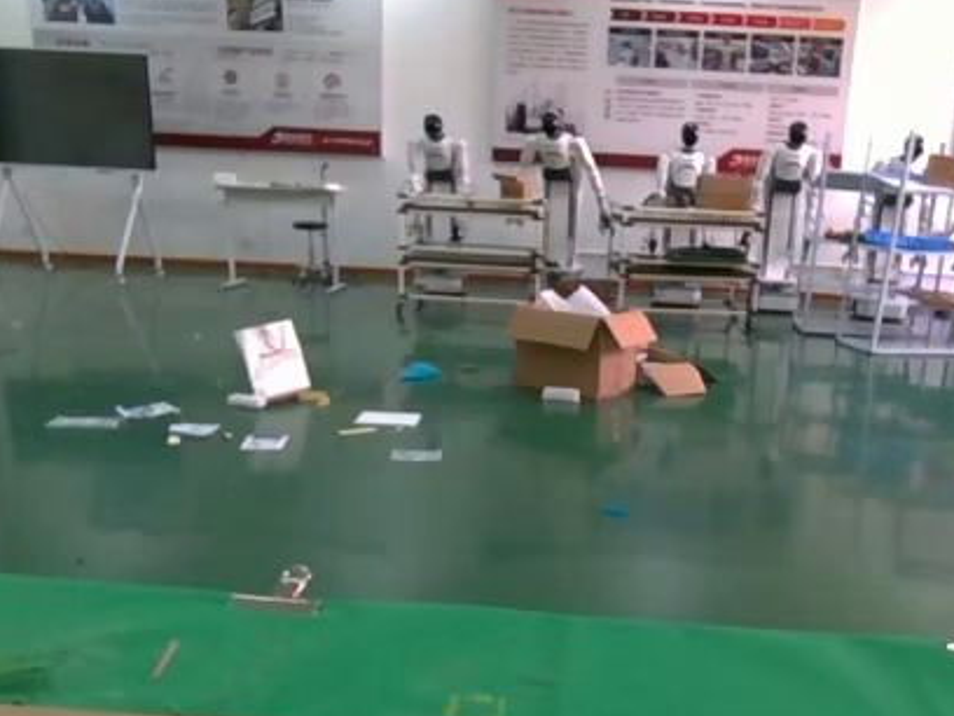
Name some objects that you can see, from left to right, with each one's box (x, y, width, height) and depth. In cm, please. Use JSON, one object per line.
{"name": "white metal rack", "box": [398, 194, 147, 117], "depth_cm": 662.7}
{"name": "white humanoid robot", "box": [407, 115, 63, 128], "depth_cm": 669.7}
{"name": "flattened brown cardboard", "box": [510, 304, 147, 96], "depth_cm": 420.1}
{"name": "flattened brown cardboard", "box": [641, 346, 67, 52], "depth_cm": 452.9}
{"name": "white humanoid robot", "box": [755, 122, 66, 159], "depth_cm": 643.2}

